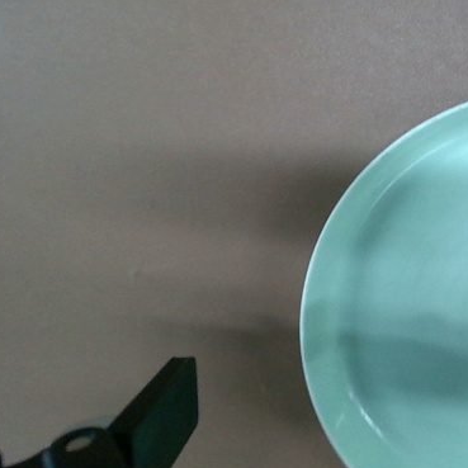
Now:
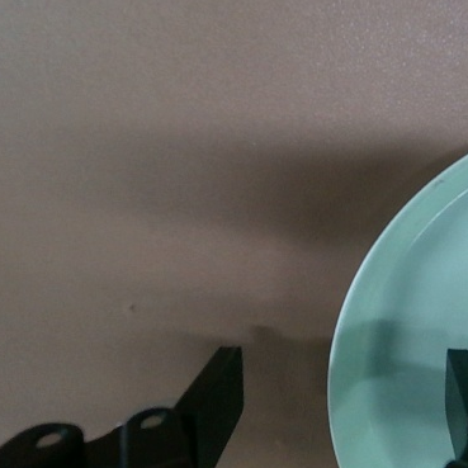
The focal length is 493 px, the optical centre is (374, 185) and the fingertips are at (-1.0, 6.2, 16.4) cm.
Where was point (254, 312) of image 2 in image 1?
[241, 302]
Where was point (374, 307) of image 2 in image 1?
[332, 285]
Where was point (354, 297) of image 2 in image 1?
[312, 279]
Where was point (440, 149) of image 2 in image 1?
[390, 130]
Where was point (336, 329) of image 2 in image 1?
[301, 303]
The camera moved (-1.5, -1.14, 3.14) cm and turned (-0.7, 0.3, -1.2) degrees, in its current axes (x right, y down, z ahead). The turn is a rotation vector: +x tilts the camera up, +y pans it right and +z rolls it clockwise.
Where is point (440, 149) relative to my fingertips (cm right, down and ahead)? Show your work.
In image 1: (390, 130)
Lens distortion: small
Without the rotation = (390, 130) rotated by (0.7, -0.3, 1.2) degrees = (389, 124)
Shift in x = 389 - 440 = -51 px
Pixels from centre = 389 - 374 = 15 px
Depth = (focal length · move right - pixels from centre · move ahead) / shift = (493 · (-1.5) - 15 · 3.14) / (-51) = (-739.5 - 47.1) / (-51) = -786.6 / (-51) = 15.4 cm
Right of the camera = (x - centre x) · depth / focal length = (440 - 374) · 15.4 / 493 = 2.1 cm
Down from the camera = (y - centre y) · depth / focal length = (149 - 185) · 15.4 / 493 = -1.1 cm
From the fingertips = (right, down, depth) - fingertips = (2.1, -1.1, 15.4) - (-1.0, 6.2, 16.4) = (3.1, -7.3, -1.0) cm
Between the fingers? no
